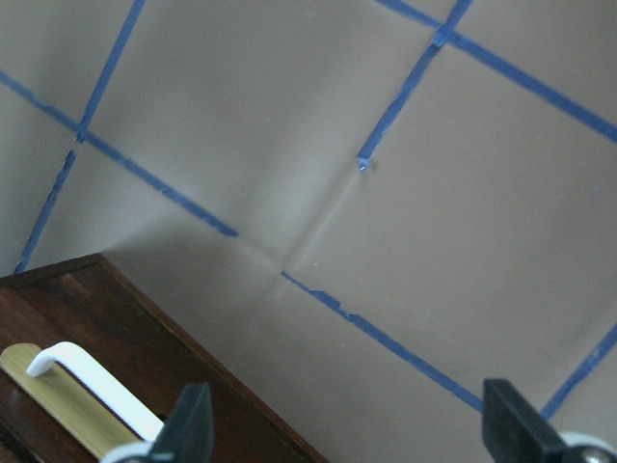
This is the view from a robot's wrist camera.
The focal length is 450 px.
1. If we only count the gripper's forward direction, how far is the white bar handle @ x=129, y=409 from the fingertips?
Estimated 10.1 cm.
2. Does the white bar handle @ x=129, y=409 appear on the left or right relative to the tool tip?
Left, I think.
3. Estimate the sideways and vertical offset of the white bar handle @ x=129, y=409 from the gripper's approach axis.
It's 12.0 cm to the left and 5.7 cm down in the gripper's frame.
